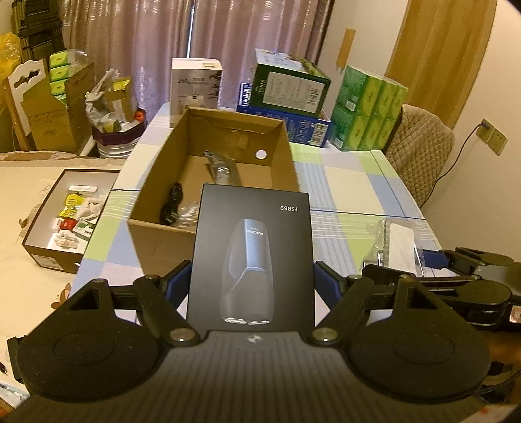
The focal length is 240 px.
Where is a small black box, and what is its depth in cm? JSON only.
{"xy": [252, 269], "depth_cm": 13.9}
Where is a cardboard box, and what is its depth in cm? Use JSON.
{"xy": [288, 84], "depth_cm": 57.4}
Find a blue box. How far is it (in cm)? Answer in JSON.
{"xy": [304, 129], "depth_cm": 67.1}
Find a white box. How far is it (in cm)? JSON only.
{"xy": [196, 78], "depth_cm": 55.7}
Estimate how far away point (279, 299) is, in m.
0.135
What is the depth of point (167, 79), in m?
1.422
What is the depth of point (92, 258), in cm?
33.0
